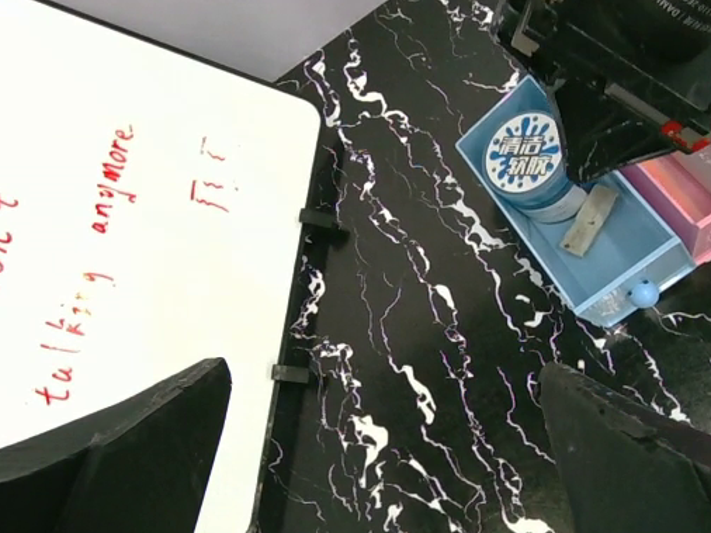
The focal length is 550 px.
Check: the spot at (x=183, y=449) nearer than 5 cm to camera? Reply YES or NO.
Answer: NO
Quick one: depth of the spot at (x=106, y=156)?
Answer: That's 46.9 cm.
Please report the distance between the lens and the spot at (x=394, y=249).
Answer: Estimated at 49.5 cm.
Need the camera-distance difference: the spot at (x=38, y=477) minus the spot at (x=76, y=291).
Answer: Roughly -36.2 cm.
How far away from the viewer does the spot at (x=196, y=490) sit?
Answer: Roughly 12.4 cm from the viewpoint.
